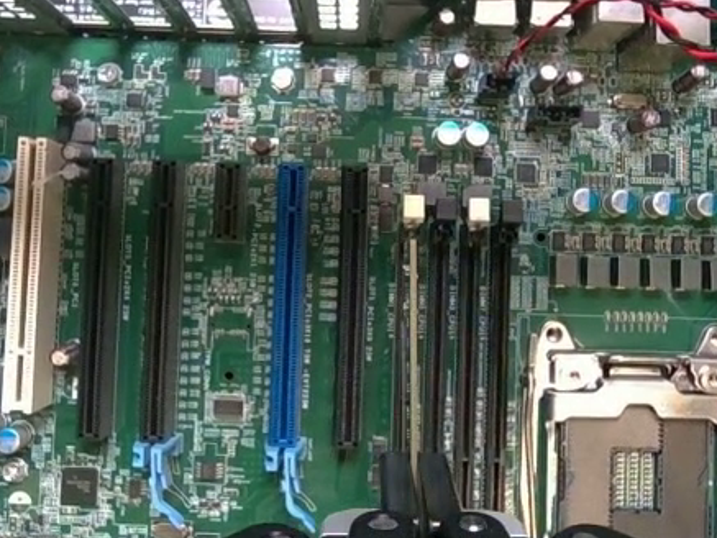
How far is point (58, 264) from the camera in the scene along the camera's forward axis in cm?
21.3

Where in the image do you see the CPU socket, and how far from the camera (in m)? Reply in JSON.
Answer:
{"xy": [637, 446], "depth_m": 0.216}

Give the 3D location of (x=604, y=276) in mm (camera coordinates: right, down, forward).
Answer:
(81, 2, 212)

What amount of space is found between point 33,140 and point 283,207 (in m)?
0.081

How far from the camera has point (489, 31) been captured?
0.208m

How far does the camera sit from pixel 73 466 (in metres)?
0.215

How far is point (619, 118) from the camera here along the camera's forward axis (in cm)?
21.7

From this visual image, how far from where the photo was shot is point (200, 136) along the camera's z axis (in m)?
0.216

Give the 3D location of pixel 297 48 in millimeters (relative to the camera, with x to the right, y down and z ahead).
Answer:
(-21, -75, 216)

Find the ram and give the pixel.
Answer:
(412,355)

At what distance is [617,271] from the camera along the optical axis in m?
0.213

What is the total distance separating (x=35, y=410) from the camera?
0.204 metres

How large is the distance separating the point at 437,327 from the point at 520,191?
5.4cm

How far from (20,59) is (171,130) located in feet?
0.186

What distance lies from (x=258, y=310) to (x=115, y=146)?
0.073 m

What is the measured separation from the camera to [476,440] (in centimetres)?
21.6
